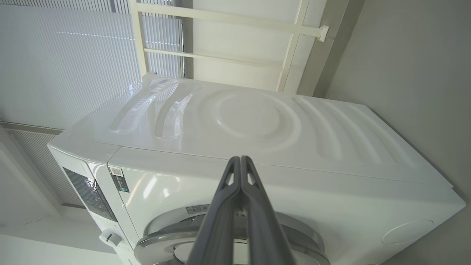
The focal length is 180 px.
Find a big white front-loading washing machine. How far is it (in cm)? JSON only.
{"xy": [362, 197], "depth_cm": 28.3}
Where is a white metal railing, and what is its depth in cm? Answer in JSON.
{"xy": [226, 17], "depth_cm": 80.4}
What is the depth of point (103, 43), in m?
0.96
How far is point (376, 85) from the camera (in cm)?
61.5
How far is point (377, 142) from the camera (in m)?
0.40
